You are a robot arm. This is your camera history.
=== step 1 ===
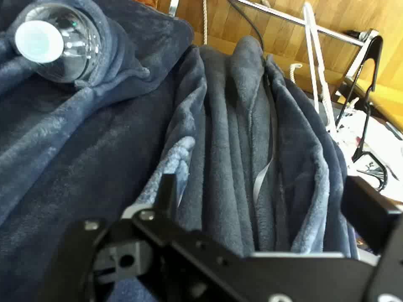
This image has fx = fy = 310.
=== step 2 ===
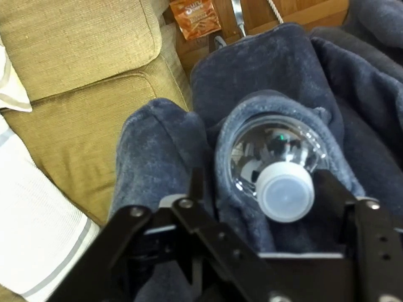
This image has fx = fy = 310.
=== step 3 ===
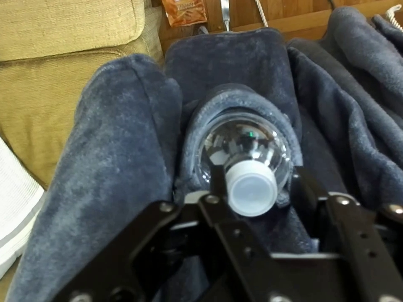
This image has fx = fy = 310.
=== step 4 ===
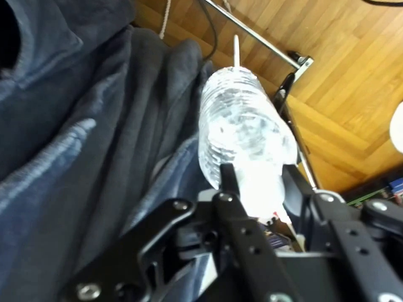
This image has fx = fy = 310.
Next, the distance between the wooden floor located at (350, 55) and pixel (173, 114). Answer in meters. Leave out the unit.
1.142
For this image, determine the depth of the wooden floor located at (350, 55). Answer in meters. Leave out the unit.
1.360
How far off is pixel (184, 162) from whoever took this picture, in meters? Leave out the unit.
0.419
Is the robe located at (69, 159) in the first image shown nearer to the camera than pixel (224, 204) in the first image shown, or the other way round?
robe located at (69, 159) in the first image shown
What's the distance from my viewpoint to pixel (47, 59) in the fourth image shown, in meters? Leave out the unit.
0.343
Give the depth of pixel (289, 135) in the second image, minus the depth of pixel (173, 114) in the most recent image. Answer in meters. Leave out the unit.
-0.361
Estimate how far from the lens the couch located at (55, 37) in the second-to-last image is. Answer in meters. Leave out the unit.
0.692
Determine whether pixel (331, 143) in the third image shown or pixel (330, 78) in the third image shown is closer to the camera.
pixel (331, 143) in the third image shown
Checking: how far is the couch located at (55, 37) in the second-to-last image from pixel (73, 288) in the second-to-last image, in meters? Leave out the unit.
0.737
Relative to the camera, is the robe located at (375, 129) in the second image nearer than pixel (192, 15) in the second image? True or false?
True
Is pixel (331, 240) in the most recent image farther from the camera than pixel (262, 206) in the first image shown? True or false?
False
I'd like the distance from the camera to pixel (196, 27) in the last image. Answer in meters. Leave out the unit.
1.266
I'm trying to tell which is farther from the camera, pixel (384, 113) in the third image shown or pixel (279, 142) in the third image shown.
pixel (384, 113) in the third image shown
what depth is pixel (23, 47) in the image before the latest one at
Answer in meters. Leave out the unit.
0.705
